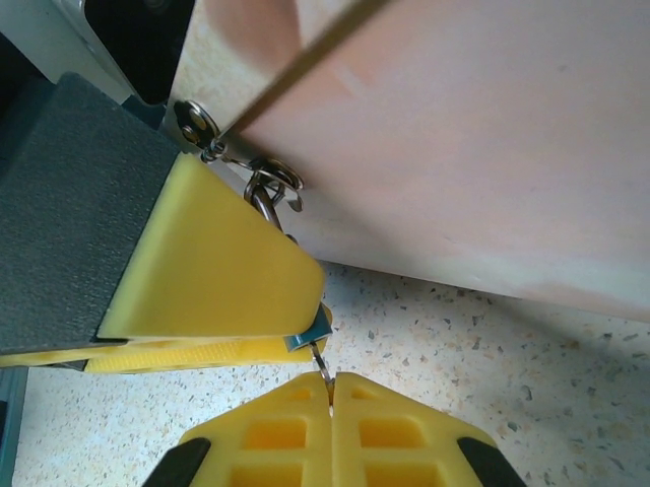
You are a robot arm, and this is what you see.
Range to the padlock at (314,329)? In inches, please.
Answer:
I'd estimate 3.4 inches.
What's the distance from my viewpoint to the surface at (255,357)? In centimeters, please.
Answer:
I'd say 10.0 centimeters.
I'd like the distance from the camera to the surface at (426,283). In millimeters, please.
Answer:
I'd estimate 160 millimeters.
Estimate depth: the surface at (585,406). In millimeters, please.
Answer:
106 millimeters, roughly.
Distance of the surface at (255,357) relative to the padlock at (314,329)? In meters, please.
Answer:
The distance is about 0.023 meters.
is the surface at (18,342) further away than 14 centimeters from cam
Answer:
no
